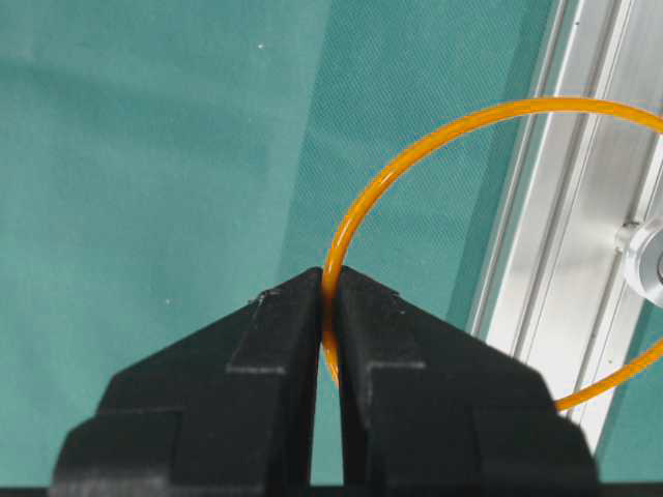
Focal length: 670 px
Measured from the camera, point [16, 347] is 11 in away.
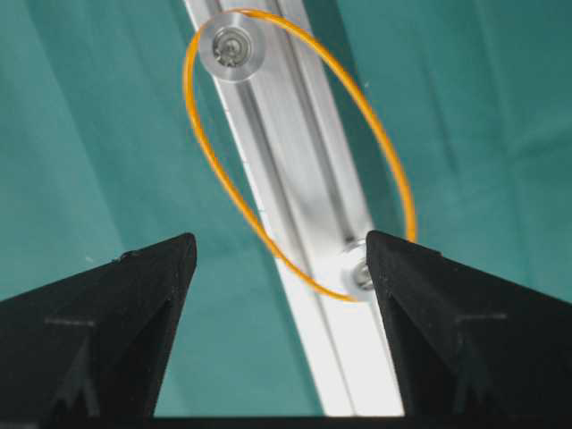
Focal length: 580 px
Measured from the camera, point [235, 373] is 15 in away.
